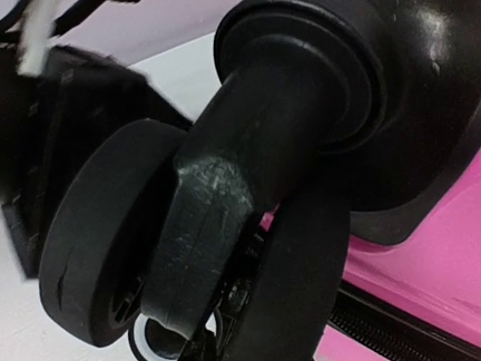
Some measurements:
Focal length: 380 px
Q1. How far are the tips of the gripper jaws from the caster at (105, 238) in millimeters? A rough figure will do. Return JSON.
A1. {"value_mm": 53}

